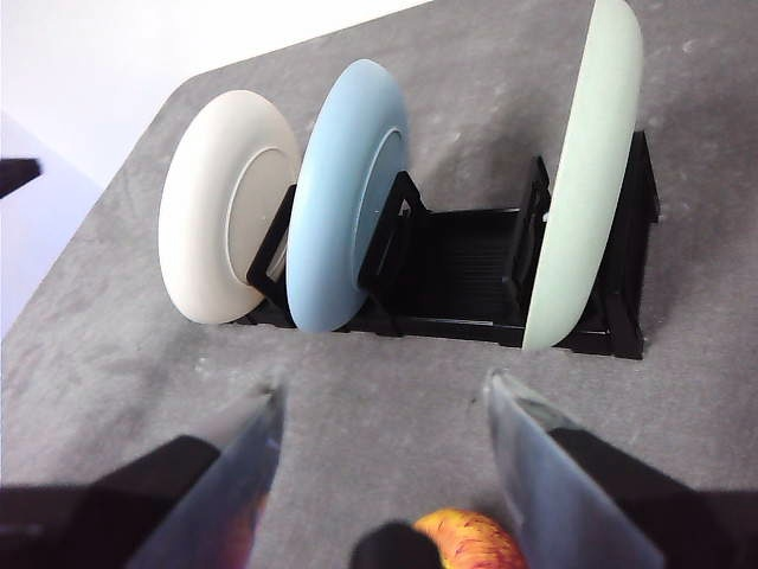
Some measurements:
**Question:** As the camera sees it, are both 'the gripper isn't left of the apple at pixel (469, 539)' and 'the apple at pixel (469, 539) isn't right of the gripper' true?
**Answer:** no

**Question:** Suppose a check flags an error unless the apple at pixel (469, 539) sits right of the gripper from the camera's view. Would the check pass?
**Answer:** yes

